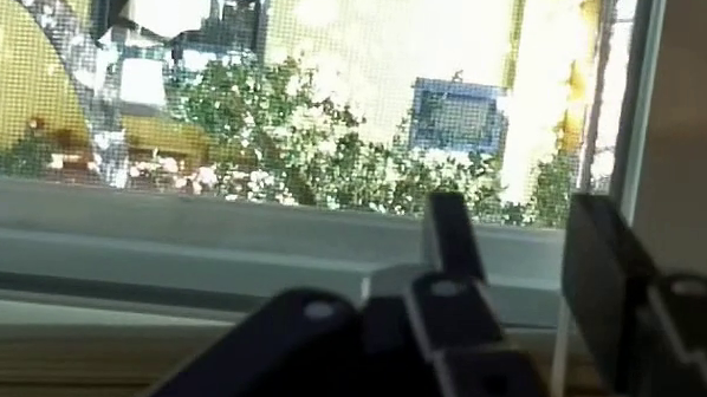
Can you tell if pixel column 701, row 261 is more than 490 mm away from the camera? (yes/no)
No.

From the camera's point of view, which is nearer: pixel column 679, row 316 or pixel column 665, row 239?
pixel column 679, row 316

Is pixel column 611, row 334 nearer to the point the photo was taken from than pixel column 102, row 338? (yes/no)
Yes.

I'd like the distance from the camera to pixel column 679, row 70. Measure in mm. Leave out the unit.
224

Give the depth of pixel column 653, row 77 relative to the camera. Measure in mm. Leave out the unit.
225

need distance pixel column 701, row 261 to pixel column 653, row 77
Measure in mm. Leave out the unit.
51

